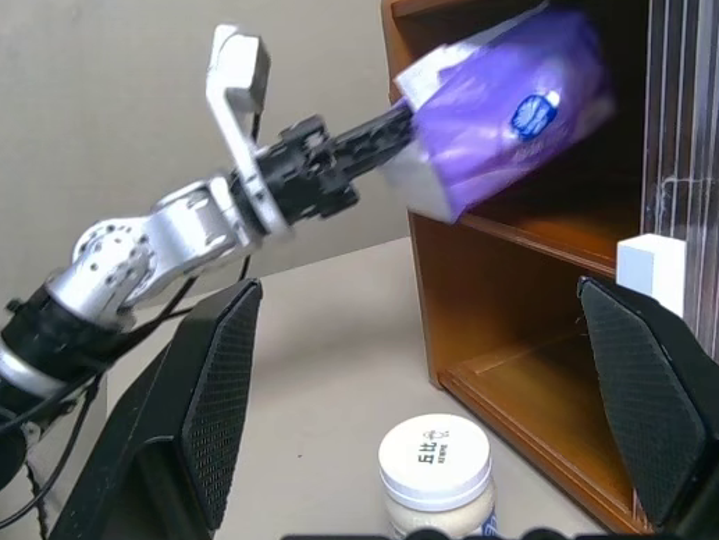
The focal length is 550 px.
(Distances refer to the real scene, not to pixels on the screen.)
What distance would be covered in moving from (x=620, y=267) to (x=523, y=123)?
0.335ft

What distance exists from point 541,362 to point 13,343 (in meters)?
0.362

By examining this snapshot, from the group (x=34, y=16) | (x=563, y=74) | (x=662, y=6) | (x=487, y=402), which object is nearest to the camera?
(x=662, y=6)

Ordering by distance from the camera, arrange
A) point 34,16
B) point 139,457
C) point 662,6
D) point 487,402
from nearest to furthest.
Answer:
point 139,457
point 662,6
point 487,402
point 34,16

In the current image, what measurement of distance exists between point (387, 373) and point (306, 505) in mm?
156

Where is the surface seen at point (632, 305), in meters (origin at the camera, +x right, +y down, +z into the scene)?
(0.046, 0.006, 0.090)

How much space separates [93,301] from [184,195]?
0.079 metres

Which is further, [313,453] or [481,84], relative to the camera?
[313,453]

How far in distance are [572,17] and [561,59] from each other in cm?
2.5

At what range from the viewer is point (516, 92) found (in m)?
0.284

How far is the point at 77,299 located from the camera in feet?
1.030

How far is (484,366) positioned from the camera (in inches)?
17.12

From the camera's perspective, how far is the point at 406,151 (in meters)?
0.326

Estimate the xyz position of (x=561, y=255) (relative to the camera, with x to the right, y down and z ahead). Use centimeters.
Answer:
(10.7, -0.8, 28.7)

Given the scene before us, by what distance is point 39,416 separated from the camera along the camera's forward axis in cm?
33.0

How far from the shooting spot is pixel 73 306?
313 mm

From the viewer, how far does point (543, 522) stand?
0.310 metres

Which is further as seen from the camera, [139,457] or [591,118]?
[591,118]

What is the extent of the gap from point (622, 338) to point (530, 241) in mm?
225

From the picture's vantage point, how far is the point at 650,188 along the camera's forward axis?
0.217m

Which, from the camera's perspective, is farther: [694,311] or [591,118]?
[591,118]

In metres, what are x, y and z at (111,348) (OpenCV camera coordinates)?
(-0.152, 0.048, 0.342)

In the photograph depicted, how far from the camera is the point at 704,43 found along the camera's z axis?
0.597 feet
